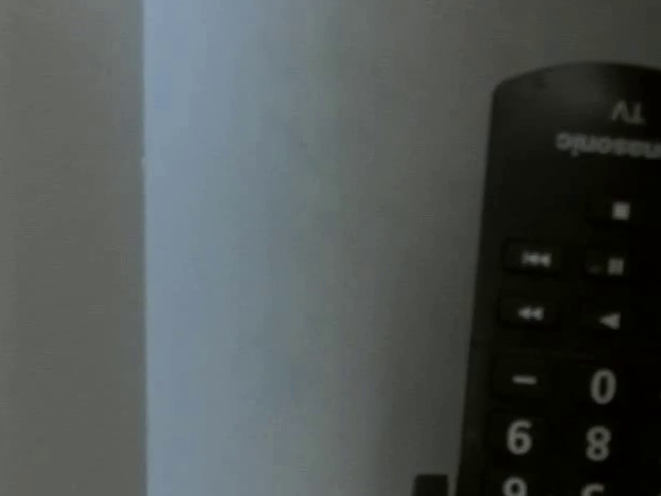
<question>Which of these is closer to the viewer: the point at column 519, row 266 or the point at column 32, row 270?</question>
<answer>point at column 519, row 266</answer>
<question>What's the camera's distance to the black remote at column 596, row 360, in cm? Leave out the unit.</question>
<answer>12.8</answer>
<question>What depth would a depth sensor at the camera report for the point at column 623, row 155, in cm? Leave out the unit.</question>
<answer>12.9</answer>
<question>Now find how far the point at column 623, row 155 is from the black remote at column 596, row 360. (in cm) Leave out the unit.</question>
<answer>3.6</answer>
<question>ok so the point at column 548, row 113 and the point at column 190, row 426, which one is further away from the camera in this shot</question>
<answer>point at column 190, row 426</answer>
